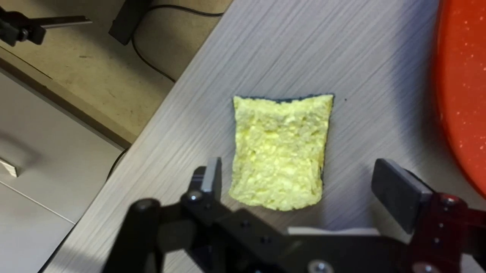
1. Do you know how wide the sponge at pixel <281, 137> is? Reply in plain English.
The span of the sponge at pixel <281, 137> from edge to edge is 4.7 cm.
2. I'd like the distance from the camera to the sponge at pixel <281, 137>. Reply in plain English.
From the lens, the sponge at pixel <281, 137> is about 14.7 cm away.
